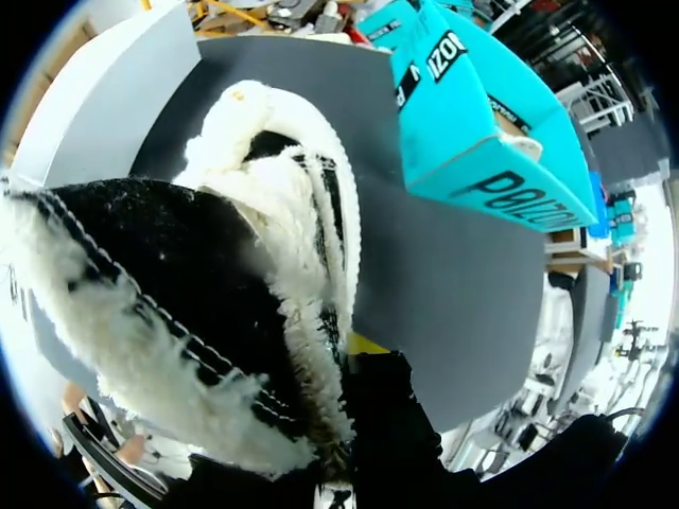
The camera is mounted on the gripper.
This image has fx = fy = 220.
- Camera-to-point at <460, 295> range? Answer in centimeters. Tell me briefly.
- The point at <460, 295> sits about 27.9 cm away.
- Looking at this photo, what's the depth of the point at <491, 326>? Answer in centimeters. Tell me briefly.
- It's roughly 29.3 cm from the lens.
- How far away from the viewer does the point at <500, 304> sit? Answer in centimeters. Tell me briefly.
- Approximately 29.9 cm.
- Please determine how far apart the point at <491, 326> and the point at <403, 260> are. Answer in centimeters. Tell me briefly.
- Just about 20.8 cm.
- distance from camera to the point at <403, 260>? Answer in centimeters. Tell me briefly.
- It's roughly 26.3 cm from the lens.
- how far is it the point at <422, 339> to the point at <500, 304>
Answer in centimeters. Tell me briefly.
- Best guess: 16.7 cm.
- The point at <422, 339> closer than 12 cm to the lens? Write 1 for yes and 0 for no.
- 0
